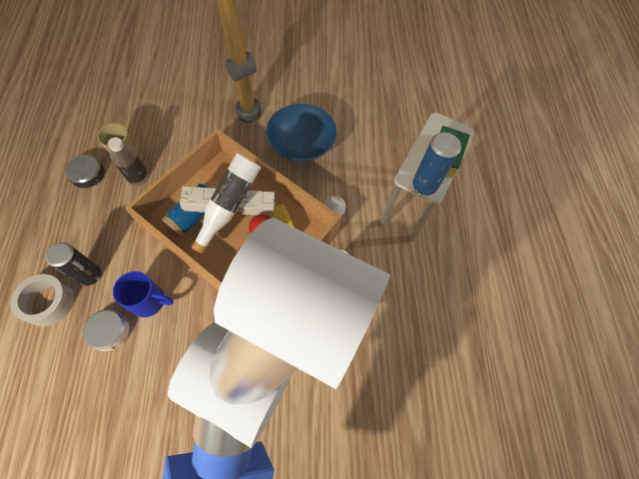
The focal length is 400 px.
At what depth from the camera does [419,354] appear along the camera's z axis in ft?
2.886

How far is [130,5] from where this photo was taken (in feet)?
4.277

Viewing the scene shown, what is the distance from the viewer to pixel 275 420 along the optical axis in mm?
814

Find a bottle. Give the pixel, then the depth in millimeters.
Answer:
[226,199], 846 millimeters

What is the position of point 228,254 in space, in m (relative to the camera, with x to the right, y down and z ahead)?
(-0.219, 0.037, 0.955)

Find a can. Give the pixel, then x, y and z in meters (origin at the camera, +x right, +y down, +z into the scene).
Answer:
(73, 263), at (-0.504, 0.050, 0.816)

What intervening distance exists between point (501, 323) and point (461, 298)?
102mm

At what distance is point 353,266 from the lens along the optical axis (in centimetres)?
30.5

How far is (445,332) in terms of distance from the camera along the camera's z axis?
90.2cm

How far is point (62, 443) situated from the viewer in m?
0.782

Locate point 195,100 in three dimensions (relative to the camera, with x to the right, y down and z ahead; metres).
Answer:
(-0.359, -0.402, 1.151)

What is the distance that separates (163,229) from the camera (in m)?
0.977

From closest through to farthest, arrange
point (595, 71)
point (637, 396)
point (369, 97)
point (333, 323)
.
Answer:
point (333, 323) → point (637, 396) → point (369, 97) → point (595, 71)

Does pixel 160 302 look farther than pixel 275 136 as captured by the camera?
No

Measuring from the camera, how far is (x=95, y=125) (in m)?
1.101

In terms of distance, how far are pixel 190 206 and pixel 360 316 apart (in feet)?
2.349

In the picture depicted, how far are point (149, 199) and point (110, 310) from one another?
0.890 feet

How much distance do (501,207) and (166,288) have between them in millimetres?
863

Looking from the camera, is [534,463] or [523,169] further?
[523,169]
